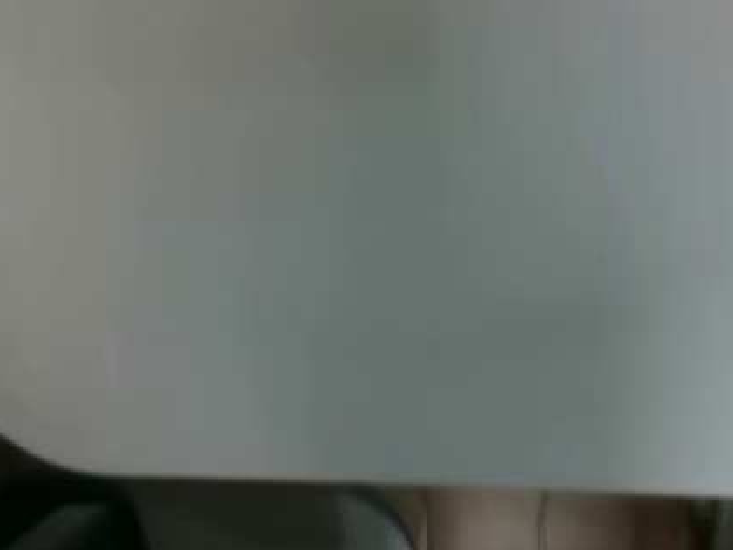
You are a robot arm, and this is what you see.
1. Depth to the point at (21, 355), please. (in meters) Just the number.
0.329
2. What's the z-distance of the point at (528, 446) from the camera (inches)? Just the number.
12.2
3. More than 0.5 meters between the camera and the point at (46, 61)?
No
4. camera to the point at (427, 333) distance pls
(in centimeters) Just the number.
30.7
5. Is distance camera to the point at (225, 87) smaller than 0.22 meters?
No
